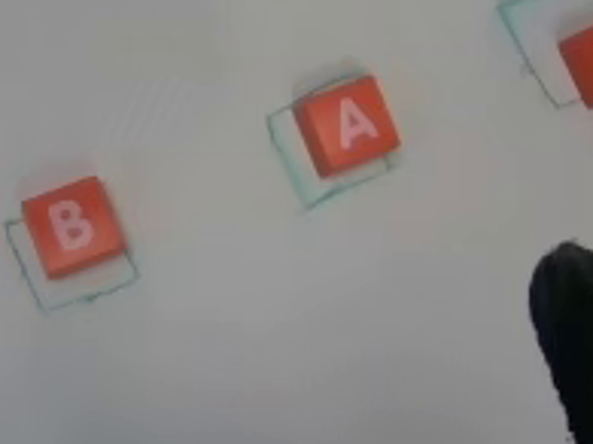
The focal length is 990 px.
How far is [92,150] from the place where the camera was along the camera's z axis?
0.371m

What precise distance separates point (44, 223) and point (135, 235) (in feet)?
0.127

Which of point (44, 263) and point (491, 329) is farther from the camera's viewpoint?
point (491, 329)

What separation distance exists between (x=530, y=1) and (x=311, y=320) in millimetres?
159

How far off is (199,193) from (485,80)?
0.126m

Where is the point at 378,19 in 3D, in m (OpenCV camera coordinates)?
(0.030, -0.079, 0.413)

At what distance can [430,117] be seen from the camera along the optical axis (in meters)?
0.414

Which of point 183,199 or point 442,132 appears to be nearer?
point 183,199

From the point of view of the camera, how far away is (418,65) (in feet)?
1.363

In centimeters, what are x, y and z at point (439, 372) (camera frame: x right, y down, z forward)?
(5.4, 6.0, 40.2)

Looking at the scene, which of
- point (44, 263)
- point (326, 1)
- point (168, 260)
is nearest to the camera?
point (44, 263)

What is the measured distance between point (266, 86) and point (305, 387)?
0.118 metres

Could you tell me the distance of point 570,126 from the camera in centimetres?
43.2

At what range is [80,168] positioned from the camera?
1.211 ft

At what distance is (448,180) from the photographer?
1.356ft

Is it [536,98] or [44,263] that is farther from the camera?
[536,98]

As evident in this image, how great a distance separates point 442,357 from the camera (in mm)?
403

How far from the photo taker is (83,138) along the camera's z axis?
371mm

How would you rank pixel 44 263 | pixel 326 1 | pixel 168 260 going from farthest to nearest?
pixel 326 1 > pixel 168 260 > pixel 44 263

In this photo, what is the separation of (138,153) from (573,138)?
0.582ft

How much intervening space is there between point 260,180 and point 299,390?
8.2 centimetres

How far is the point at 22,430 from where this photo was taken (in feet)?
1.149

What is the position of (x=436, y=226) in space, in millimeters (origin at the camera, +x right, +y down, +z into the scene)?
(53, 3, 410)
